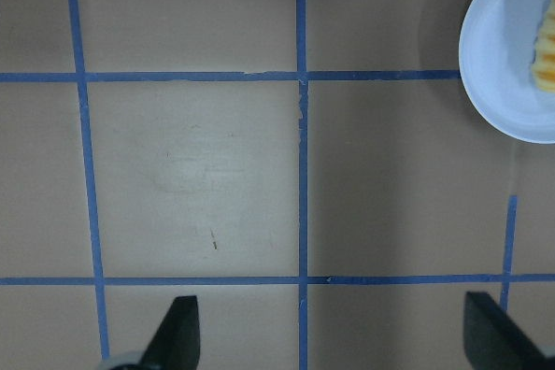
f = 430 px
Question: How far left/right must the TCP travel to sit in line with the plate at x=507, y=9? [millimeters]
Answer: 210 mm right.

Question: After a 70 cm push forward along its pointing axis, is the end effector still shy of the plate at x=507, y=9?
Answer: Nope.

